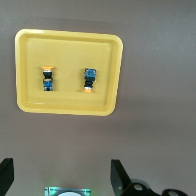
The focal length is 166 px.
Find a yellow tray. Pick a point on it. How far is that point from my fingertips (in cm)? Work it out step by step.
Where the fingertips would meet: pixel (64, 163), depth ~ 16.4 cm
Yellow tray: pixel (66, 108), depth ~ 58.0 cm
Ahead = object depth - fingertip depth = 58.0 - 16.4 = 41.6 cm
Right of the fingertips ~ -2.1 cm
Down from the fingertips ~ -4.2 cm
Total distance = sqrt(ahead**2 + right**2 + down**2) = sqrt(41.6**2 + (-2.1)**2 + (-4.2)**2) = 41.9 cm
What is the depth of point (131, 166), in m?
0.671
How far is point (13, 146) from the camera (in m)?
0.629
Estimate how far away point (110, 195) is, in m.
0.708
